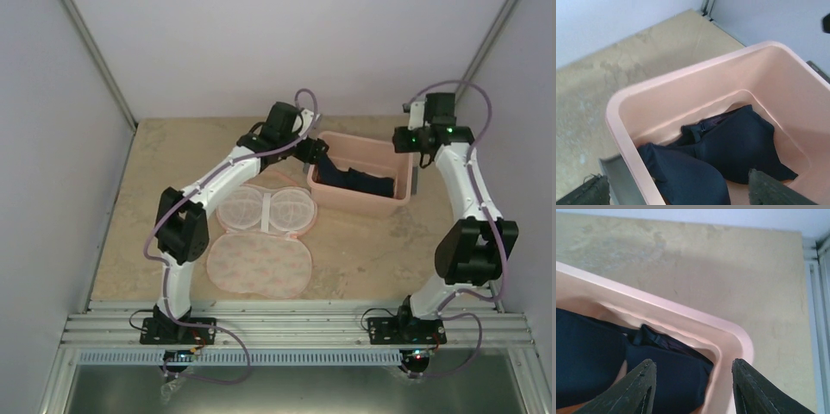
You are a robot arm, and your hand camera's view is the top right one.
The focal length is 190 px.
Camera view: the bra at pixel x=732, y=146 left or right of the gripper? Right.
How much farther forward along the approach axis is the bra at pixel x=732, y=146 than the fingertips? Around 0.197 metres.
